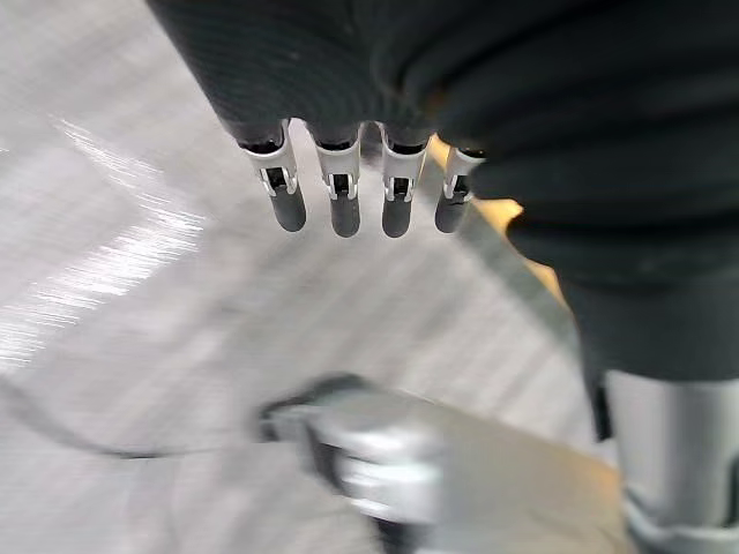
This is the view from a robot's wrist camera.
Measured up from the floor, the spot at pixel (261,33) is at 0.51m.
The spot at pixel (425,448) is 0.34m above the floor.
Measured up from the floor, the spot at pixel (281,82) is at 0.50m.
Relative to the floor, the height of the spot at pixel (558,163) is 0.52m.
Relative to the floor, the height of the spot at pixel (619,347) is 0.51m.
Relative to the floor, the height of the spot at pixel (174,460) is 0.00m.
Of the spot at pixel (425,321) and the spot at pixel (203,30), the spot at pixel (425,321) is lower.
